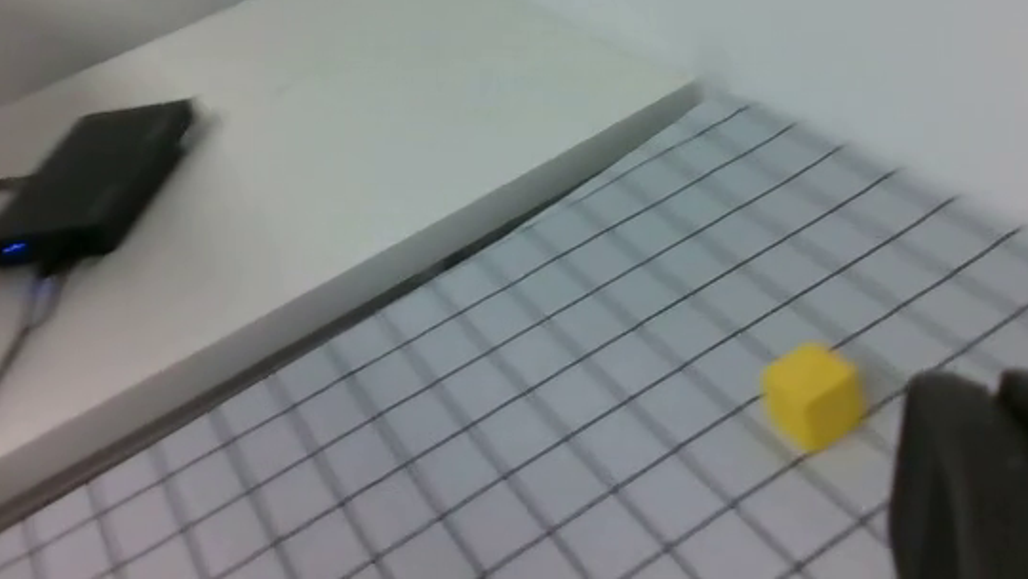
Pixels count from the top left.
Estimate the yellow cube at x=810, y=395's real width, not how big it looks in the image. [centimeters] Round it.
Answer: 5cm wide.
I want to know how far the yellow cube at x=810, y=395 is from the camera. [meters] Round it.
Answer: I'd say 0.59m.
